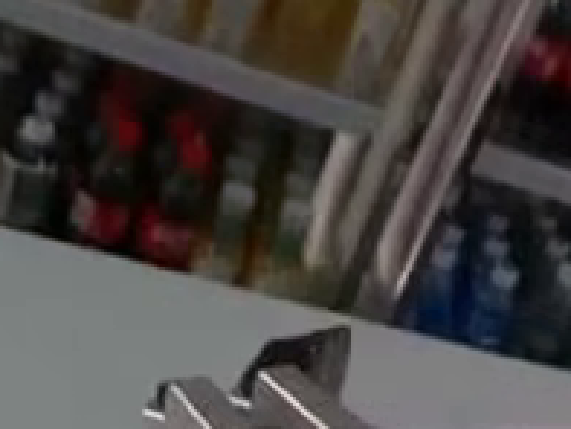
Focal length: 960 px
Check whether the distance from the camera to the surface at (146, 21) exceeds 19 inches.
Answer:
yes
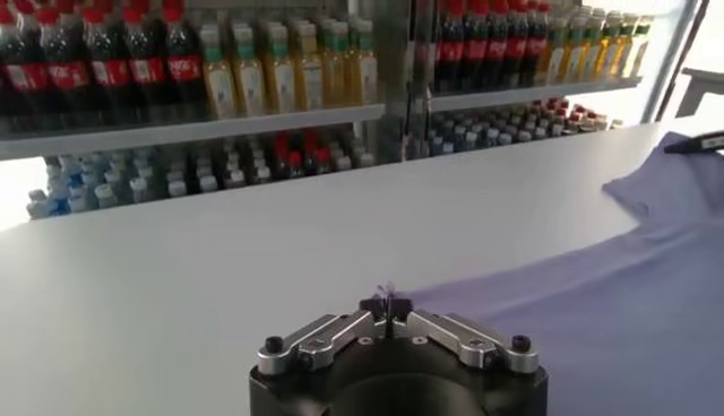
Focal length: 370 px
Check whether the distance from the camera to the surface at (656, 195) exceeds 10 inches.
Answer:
yes
